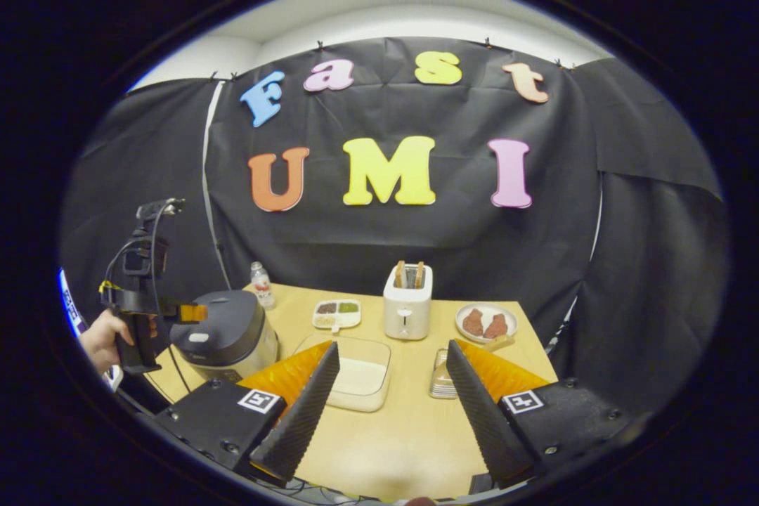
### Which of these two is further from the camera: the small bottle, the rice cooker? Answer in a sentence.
Looking at the small bottle and the rice cooker, the one further back is the small bottle.

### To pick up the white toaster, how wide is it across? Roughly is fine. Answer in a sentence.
The width across the white toaster works out to 12 centimetres.

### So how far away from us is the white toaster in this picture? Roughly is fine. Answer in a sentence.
The camera sees the white toaster at a depth of 57 centimetres.

